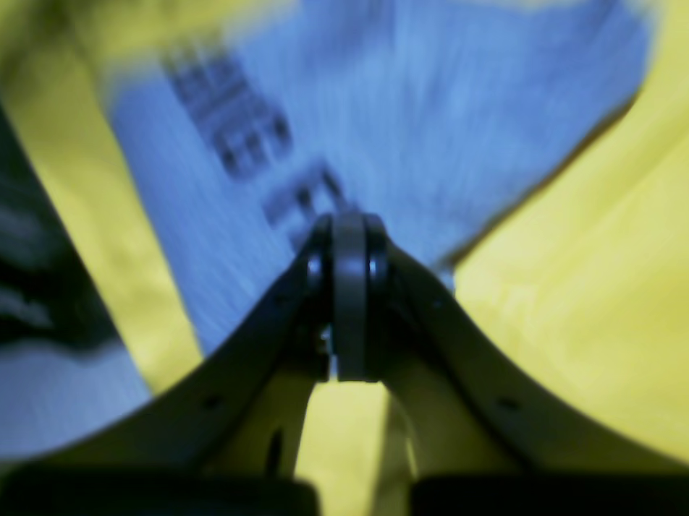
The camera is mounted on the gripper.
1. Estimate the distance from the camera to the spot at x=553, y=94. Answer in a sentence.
From the lens, the spot at x=553, y=94 is about 23.6cm away.
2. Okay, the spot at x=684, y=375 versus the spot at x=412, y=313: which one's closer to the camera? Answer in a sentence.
Between the spot at x=684, y=375 and the spot at x=412, y=313, the one that comes first in depth is the spot at x=412, y=313.
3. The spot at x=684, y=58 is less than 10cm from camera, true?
No
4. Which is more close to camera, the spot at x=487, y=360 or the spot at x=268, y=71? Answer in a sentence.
Between the spot at x=268, y=71 and the spot at x=487, y=360, the nearer to the camera turns out to be the spot at x=487, y=360.
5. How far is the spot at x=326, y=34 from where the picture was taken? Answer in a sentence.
In camera coordinates, the spot at x=326, y=34 has a depth of 27.9cm.
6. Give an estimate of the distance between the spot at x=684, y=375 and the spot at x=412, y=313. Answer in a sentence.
Between the spot at x=684, y=375 and the spot at x=412, y=313, the distance is 17.7cm.
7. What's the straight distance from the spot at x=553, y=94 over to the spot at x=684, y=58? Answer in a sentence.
The distance of the spot at x=553, y=94 from the spot at x=684, y=58 is about 7.3cm.
